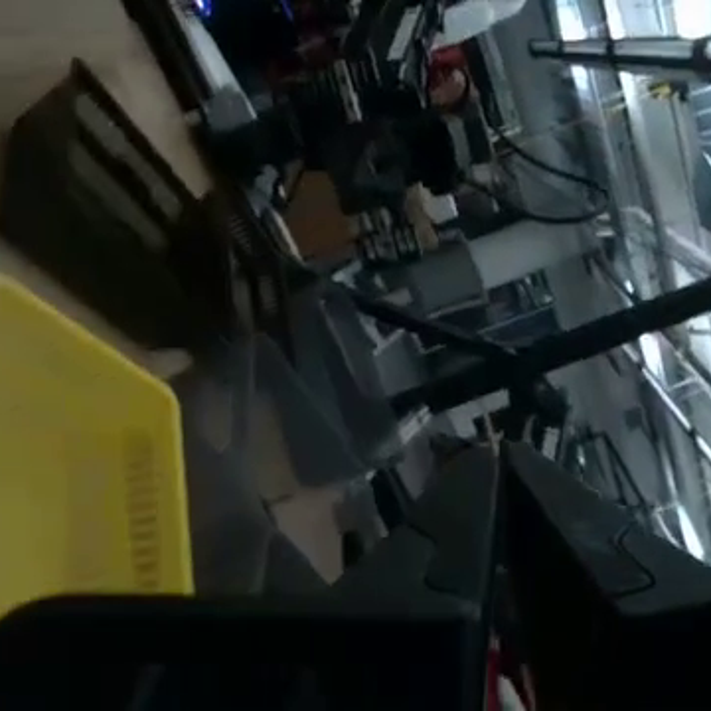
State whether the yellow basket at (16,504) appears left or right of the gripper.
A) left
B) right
A)
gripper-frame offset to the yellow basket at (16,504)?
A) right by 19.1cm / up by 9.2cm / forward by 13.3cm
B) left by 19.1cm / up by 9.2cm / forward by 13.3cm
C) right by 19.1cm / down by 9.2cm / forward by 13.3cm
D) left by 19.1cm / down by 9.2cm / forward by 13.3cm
D)
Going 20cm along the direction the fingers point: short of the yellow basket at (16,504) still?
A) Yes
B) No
B)
